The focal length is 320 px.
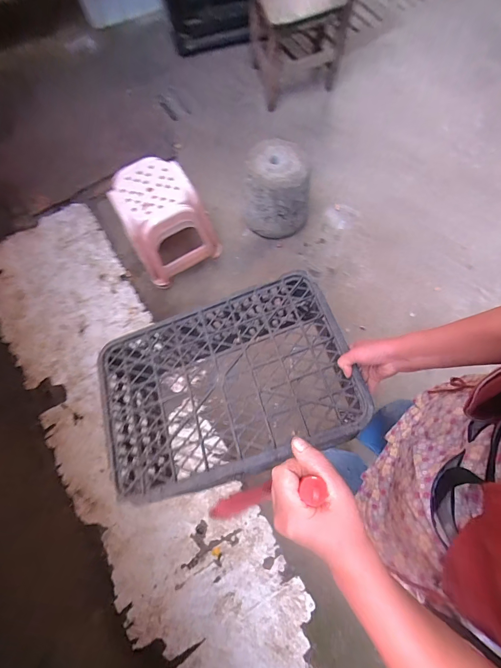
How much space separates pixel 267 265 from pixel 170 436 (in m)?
1.00

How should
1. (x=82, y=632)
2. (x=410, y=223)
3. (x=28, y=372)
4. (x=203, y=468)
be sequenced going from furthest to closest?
(x=410, y=223)
(x=28, y=372)
(x=82, y=632)
(x=203, y=468)

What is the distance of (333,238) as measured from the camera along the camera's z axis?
4.723 feet

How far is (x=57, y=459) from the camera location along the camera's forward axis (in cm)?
124.7

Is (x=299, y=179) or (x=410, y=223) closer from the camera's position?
(x=299, y=179)

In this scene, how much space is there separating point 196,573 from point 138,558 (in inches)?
8.29

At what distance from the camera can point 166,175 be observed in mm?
1130

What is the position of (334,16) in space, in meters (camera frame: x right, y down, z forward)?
(0.410, -1.556, 1.571)

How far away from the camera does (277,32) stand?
1507mm

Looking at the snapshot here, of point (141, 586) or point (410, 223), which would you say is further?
point (410, 223)

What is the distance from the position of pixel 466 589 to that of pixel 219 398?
428 mm

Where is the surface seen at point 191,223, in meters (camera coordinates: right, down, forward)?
(-0.213, -0.398, 1.160)

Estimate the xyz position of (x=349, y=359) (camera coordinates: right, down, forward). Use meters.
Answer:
(0.166, 0.042, 0.540)

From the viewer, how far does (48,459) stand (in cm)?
137.0

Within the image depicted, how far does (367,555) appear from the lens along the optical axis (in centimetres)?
27.7

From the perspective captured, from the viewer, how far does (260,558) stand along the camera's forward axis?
3.723 ft

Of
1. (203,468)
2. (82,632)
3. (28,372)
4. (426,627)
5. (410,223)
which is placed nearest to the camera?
(426,627)

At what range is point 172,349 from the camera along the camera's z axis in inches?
25.85

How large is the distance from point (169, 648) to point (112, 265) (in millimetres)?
1441

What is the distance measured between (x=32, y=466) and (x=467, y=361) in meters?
1.57

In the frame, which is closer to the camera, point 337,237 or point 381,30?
point 337,237

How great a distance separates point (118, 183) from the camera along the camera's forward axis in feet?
3.74

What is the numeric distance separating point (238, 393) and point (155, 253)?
808mm
